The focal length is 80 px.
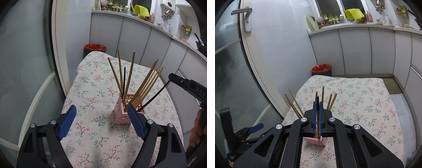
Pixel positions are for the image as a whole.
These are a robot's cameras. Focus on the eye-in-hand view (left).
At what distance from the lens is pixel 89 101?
321mm

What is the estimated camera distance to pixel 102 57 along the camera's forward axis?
0.553 metres

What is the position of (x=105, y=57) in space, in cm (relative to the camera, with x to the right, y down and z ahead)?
(2.5, -20.9, 56.2)

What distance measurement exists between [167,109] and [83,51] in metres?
0.956

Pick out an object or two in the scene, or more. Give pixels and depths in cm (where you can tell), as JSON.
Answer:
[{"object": "pink lattice holder", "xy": [121, 115], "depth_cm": 20.3}, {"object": "glass door", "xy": [26, 64]}, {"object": "red liner", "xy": [96, 47]}]

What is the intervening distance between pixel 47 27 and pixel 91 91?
11.92 inches

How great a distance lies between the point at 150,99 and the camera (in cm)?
36.9

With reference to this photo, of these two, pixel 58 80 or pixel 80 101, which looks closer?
pixel 58 80

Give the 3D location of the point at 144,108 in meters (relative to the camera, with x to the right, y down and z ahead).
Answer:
(0.201, 0.109, 0.324)

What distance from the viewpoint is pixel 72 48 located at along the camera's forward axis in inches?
22.45

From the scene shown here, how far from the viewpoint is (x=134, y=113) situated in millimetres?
89

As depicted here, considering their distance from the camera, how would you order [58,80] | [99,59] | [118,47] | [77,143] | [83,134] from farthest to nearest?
[118,47] → [99,59] → [58,80] → [83,134] → [77,143]

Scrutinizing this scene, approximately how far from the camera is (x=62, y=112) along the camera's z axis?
26.1cm

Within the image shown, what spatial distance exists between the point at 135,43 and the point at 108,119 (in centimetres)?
103.7

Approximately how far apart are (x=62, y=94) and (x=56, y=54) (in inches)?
7.11

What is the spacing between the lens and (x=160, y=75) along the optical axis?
3.457 ft

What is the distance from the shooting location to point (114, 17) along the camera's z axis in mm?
704

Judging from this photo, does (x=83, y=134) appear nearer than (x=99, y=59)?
Yes
